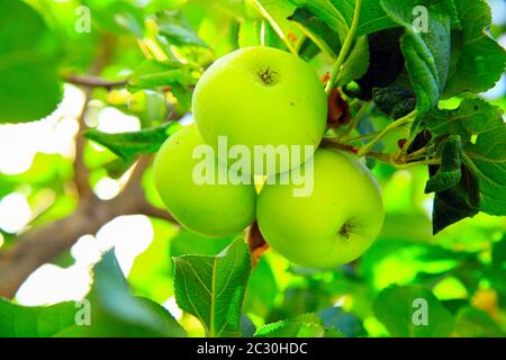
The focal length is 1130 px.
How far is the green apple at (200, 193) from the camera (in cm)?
54.5
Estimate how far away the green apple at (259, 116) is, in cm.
50.5
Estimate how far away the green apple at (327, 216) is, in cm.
52.9
